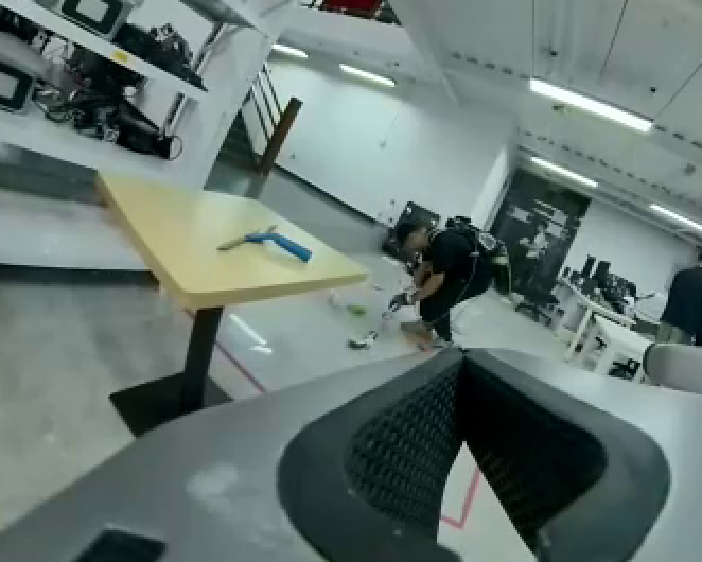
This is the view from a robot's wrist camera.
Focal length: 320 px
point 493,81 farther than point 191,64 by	1.4 m
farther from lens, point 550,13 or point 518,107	point 518,107
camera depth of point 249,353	1.7 m
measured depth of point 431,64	3.3 m
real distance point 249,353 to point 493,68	3.8 m
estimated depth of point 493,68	3.0 m
